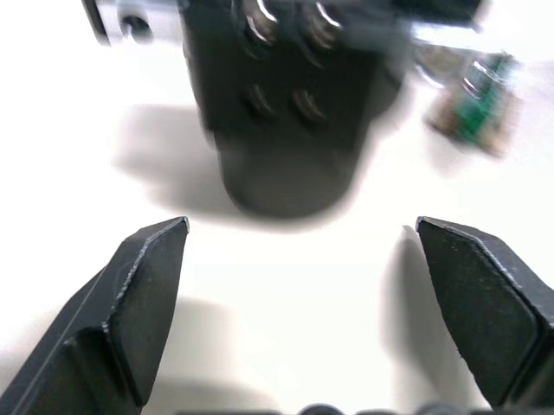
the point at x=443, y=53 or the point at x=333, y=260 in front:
the point at x=443, y=53
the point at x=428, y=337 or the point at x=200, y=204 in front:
the point at x=428, y=337
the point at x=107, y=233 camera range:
10.3 cm
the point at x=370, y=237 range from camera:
10.5 cm
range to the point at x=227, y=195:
11.3 cm
